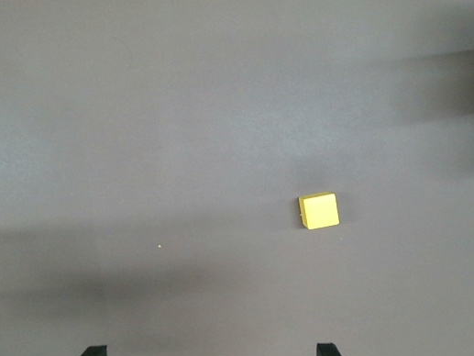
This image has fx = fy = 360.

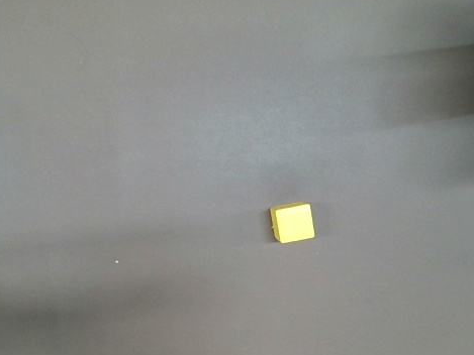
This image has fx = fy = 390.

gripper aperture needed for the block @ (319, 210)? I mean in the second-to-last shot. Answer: 5.9 cm
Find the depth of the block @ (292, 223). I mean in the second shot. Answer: 54.5 cm
